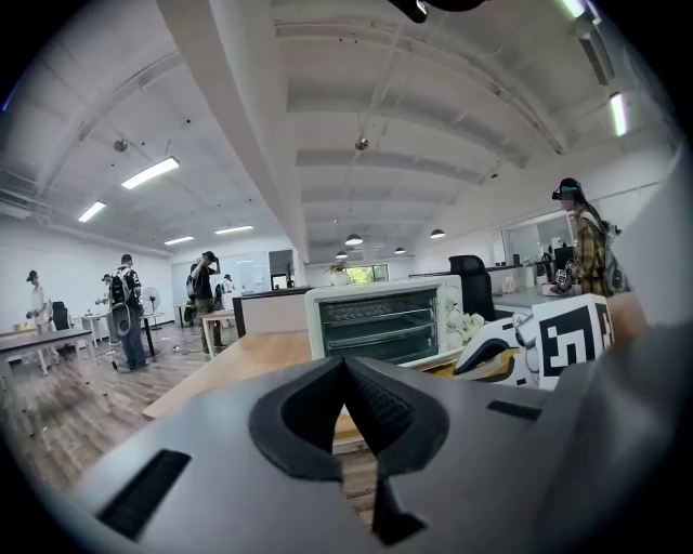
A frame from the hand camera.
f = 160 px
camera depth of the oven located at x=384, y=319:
0.41 metres.
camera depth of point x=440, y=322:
0.39 metres.
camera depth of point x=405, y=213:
5.45 metres.
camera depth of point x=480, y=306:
1.06 metres.
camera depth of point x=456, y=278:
0.39 metres.
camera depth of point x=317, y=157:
2.93 metres.
